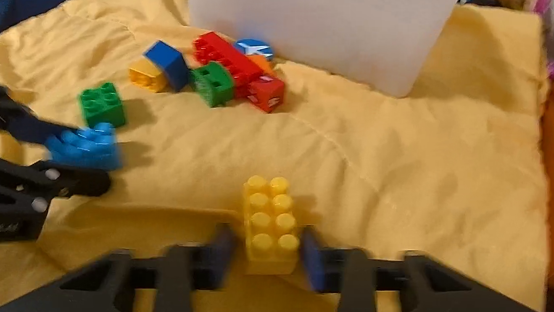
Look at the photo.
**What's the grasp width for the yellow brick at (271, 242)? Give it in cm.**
The yellow brick at (271, 242): about 2.4cm.

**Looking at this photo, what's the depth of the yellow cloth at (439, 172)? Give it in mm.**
It's 200mm away.

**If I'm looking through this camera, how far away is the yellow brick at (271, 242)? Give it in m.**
0.136m, roughly.

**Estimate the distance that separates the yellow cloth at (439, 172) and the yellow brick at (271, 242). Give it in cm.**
Close to 14.0cm.

